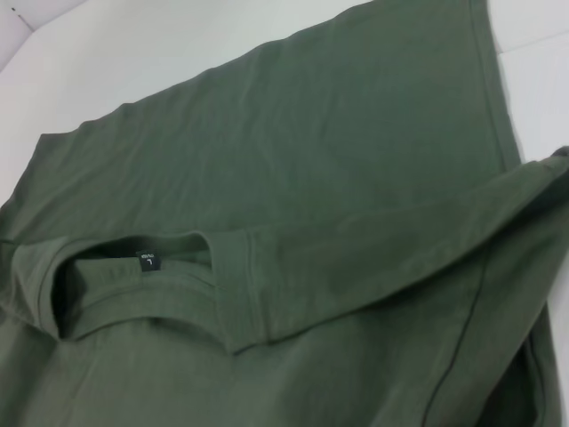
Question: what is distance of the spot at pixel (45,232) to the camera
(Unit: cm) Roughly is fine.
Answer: 51 centimeters.

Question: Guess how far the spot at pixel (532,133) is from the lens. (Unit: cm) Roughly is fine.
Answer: 30 centimeters.

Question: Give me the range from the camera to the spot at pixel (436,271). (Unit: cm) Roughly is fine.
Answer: 26 centimeters.

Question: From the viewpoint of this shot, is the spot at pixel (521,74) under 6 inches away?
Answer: No.

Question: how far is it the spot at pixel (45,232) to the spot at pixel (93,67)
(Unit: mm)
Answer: 355 millimeters.

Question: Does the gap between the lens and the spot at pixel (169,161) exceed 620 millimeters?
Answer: No.

